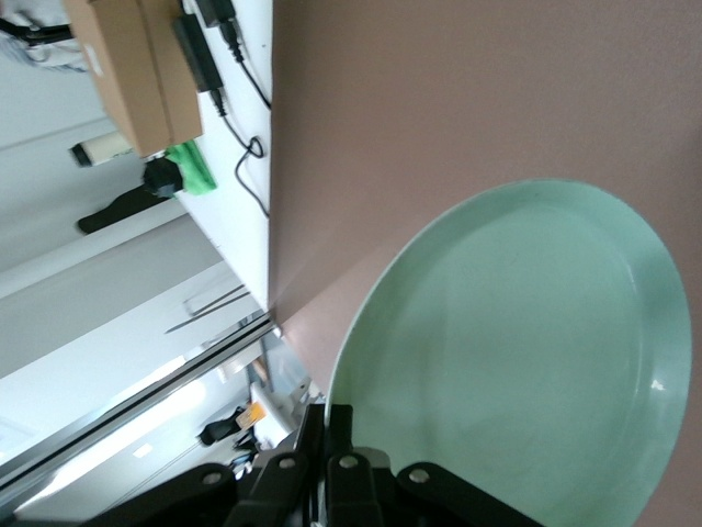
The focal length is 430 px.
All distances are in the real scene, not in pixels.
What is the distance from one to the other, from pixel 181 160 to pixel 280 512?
39.51 inches

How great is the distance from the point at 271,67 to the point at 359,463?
534 mm

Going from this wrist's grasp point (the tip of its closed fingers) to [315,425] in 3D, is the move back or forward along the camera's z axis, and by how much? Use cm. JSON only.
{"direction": "back", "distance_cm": 2.1}

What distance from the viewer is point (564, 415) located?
0.196 metres

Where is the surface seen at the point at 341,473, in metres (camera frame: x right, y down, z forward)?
(-0.003, 0.054, 0.112)

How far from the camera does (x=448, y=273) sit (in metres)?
0.166

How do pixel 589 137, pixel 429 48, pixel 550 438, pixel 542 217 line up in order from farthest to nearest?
pixel 429 48 → pixel 589 137 → pixel 550 438 → pixel 542 217

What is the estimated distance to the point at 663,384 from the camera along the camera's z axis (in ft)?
0.656

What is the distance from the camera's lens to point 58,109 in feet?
5.492

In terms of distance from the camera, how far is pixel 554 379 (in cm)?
19.2

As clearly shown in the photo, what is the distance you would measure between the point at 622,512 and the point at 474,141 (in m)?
0.272

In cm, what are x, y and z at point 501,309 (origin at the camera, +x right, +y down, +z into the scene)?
(6.2, 1.7, 17.8)

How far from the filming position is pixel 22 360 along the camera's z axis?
192.5 cm

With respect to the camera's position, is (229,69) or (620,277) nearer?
(620,277)

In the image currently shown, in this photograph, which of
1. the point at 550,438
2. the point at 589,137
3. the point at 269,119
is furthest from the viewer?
the point at 269,119

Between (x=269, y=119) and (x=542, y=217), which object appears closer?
(x=542, y=217)

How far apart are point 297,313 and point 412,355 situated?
0.799m

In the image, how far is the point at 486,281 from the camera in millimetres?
173

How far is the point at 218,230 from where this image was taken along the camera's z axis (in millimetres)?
1118

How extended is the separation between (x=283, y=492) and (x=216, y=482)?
18mm

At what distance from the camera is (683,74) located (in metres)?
0.228

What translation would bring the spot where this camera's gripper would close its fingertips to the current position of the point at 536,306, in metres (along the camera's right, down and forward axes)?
(0.089, -0.046, 0.018)

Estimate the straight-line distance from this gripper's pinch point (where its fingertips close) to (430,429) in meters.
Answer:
0.044

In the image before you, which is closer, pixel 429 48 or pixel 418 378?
pixel 418 378

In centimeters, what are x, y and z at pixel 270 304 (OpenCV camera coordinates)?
(-21.4, 9.3, 108.6)

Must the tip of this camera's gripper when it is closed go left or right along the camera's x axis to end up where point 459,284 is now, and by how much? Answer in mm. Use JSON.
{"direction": "right", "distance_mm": 52}

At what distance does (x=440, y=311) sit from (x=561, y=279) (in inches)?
2.23
